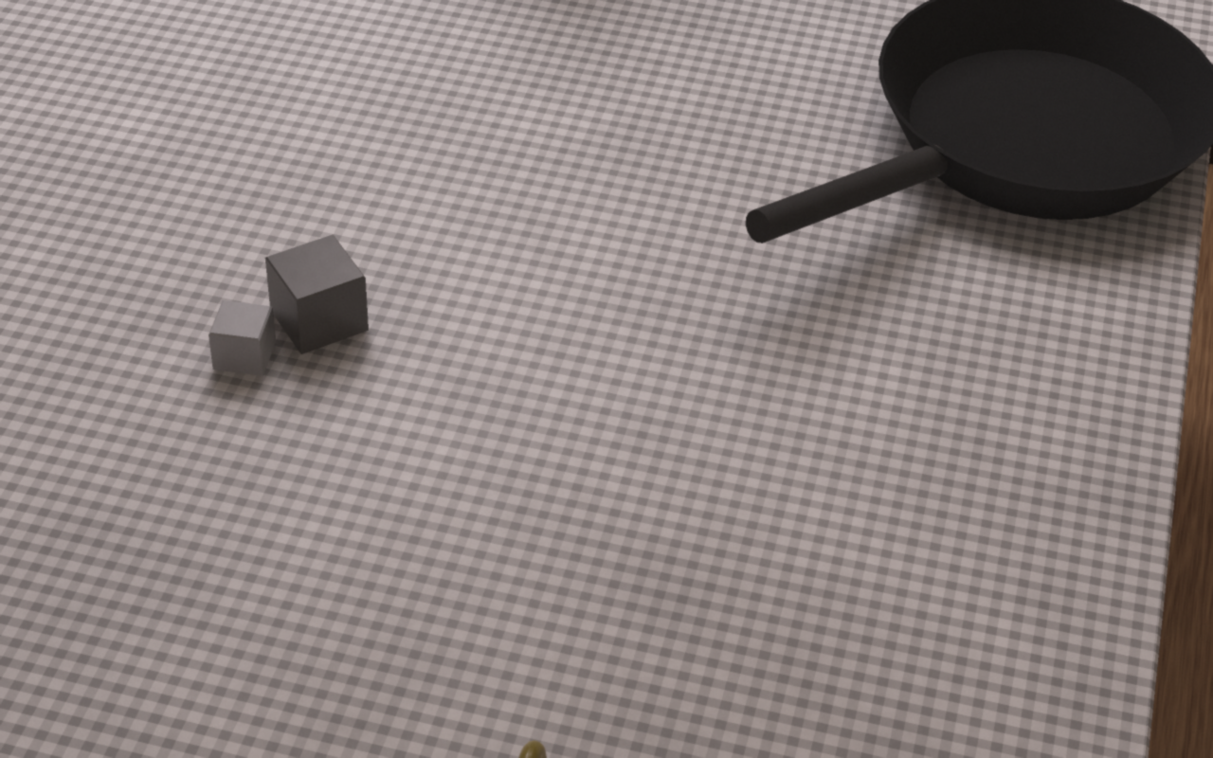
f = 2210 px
From where the picture was taken, the cube near (242, 337) is about 1.34 metres away.
The camera's distance to the spot at (244, 20) is greater than its distance to the spot at (280, 308) by 0.25 metres.
Checking the pan near (1028, 111) against the spot at (124, 612), the one with less depth is the spot at (124, 612).
The camera is separated from the spot at (1117, 91) by 1.59 metres.
